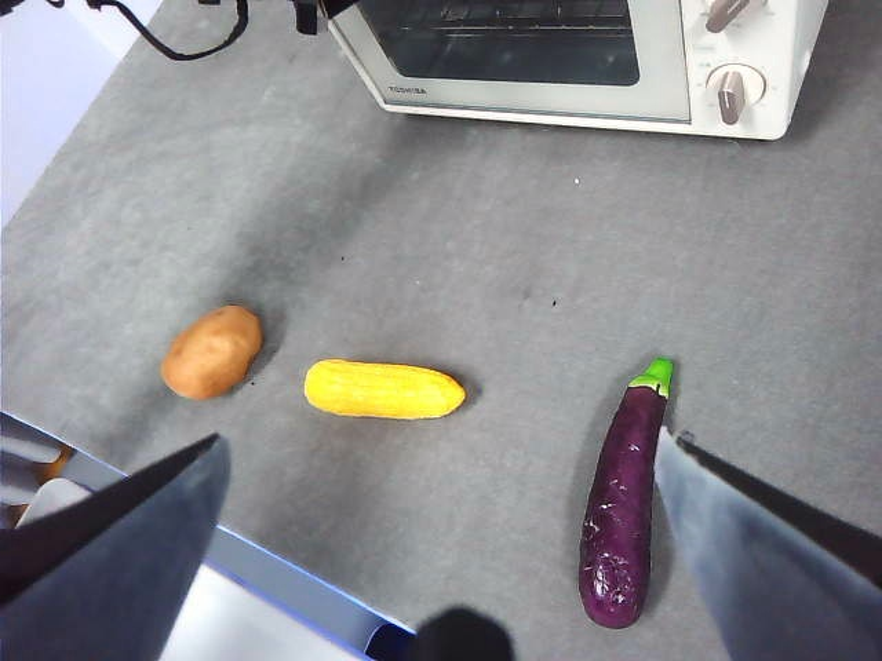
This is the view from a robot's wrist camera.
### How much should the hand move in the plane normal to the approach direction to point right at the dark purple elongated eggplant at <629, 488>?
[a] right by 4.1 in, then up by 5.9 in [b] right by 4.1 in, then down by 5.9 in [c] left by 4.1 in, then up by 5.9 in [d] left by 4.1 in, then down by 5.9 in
[b]

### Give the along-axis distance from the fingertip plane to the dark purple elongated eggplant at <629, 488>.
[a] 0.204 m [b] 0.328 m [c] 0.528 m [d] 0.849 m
[a]

